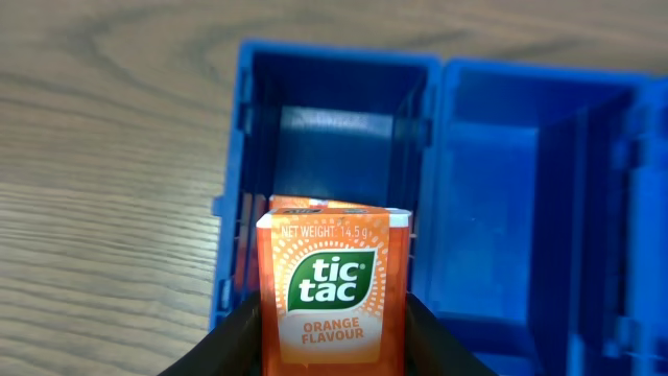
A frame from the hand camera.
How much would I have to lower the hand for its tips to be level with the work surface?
14.3 cm.
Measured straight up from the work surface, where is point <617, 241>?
6.7 cm.
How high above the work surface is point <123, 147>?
0.0 cm.
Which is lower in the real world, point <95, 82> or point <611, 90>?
Point <95, 82>.
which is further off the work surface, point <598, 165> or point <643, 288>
Point <643, 288>.
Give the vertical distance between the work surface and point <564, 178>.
3.0 cm.
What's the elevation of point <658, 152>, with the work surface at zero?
8.6 cm.
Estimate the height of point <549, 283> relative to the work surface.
2.1 cm.
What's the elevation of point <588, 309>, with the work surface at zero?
4.9 cm.
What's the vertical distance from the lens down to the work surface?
24.2 cm.
